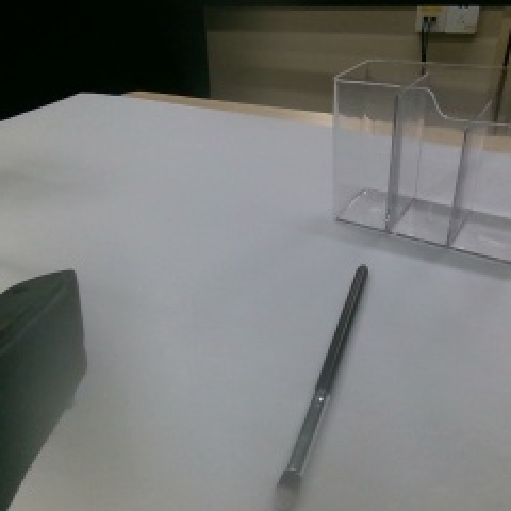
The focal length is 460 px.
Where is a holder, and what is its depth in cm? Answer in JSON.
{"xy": [446, 126], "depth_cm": 26.2}
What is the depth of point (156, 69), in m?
1.35
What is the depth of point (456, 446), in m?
0.19
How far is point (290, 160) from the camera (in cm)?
44.1
